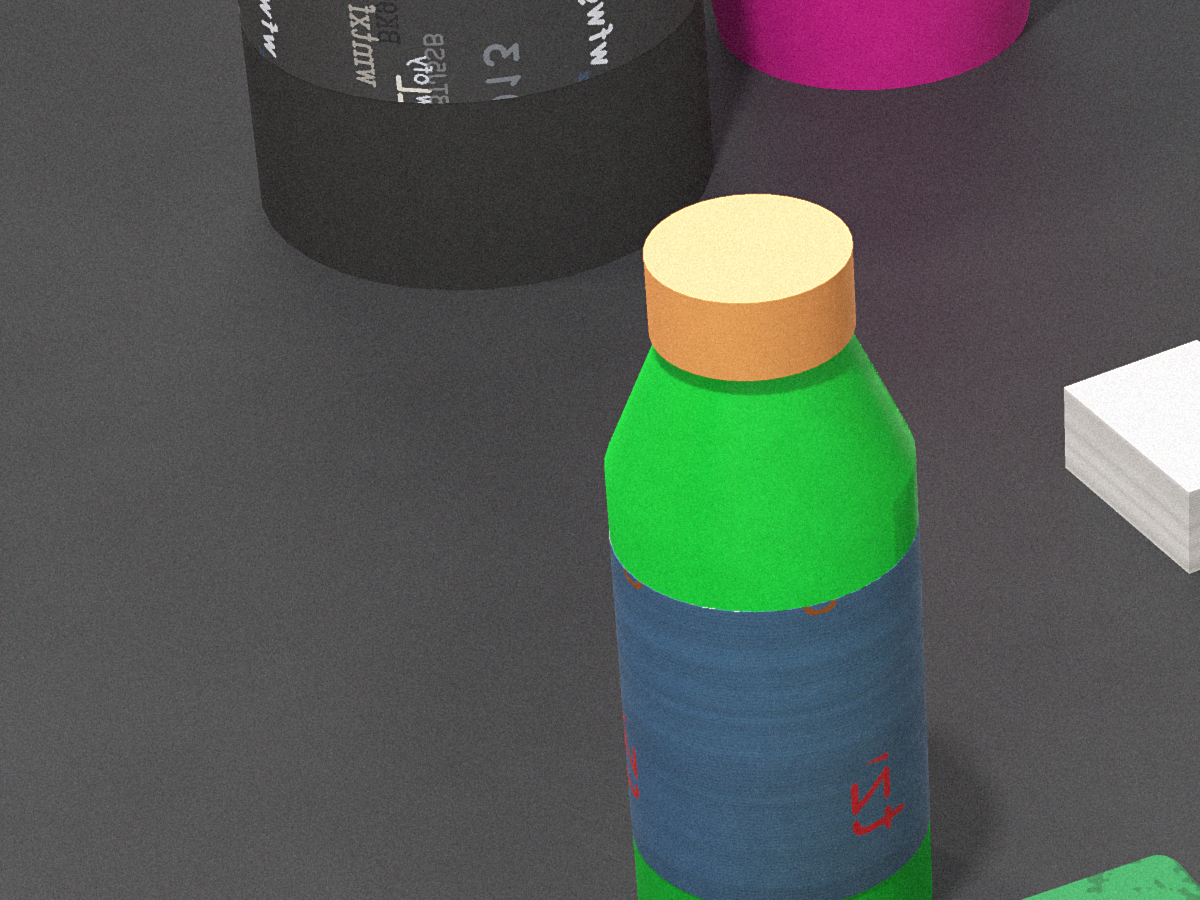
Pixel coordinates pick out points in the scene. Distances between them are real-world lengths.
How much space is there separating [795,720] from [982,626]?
0.11 m

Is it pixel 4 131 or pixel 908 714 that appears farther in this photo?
pixel 4 131

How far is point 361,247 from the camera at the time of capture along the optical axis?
947 millimetres

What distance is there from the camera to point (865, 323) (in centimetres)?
92.6

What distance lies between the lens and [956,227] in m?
0.95

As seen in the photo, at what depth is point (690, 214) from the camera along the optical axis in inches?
28.85

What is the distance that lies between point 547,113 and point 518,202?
1.9 cm

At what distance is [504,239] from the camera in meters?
0.94

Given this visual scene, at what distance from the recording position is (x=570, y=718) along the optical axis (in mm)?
830

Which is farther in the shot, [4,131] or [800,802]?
[4,131]

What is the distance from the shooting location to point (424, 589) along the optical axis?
2.834ft

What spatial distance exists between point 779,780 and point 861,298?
0.20m

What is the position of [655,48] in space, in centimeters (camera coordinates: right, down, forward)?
(1.0, -7.4, 93.6)

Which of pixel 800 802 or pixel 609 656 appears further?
pixel 609 656

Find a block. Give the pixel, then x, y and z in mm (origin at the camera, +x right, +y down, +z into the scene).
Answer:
[1143,446], at (92, -1, 856)

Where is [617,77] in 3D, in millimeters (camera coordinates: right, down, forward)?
(3, -68, 931)

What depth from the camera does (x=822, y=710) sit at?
0.74 meters

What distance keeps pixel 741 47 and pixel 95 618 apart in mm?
214
